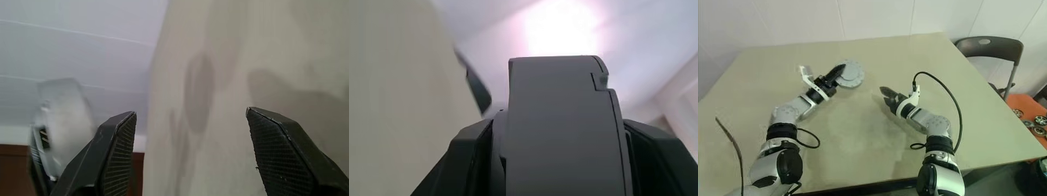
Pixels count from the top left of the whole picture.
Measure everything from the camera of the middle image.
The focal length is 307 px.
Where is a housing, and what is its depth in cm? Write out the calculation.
Pixel: (560, 172)
Endpoints: (504, 171), (630, 171)
Span in the image = 630 - 504 = 126 px
Actual span ≈ 2.9 cm
Distance from the camera = focal length * actual span / span in the image = 307 * 2.9 / 126 = 7.1 cm
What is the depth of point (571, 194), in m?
0.07
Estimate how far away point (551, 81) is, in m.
0.09
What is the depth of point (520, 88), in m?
0.09
